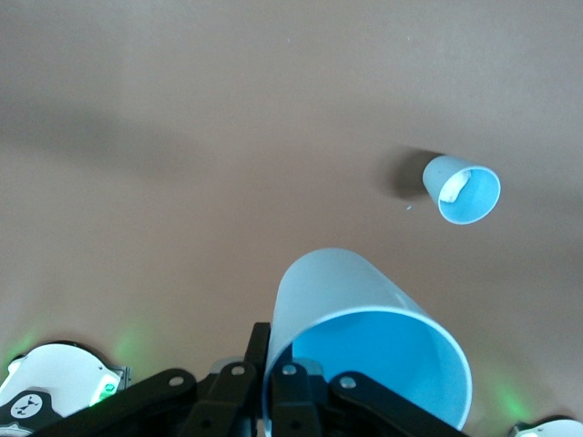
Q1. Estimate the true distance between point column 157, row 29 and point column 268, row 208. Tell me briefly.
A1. The estimated distance from point column 268, row 208 to point column 157, row 29 is 0.262 m.

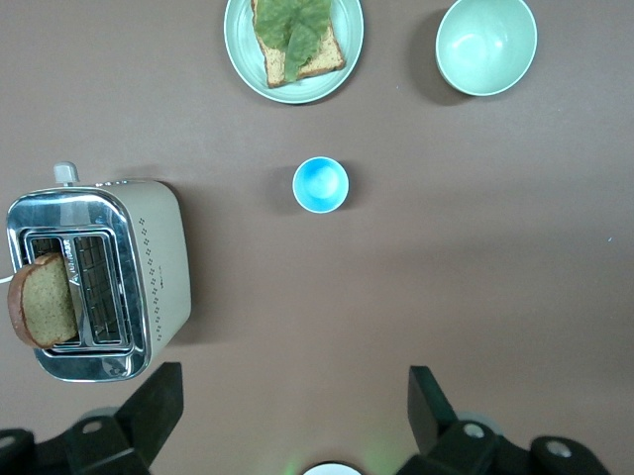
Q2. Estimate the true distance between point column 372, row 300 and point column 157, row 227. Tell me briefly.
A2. The estimated distance from point column 157, row 227 to point column 372, row 300 is 0.358 m.

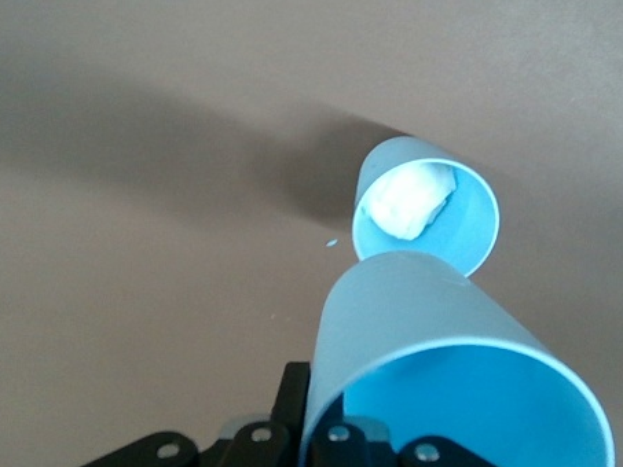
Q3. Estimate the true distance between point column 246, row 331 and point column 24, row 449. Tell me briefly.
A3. The estimated distance from point column 24, row 449 to point column 246, row 331 is 0.217 m.

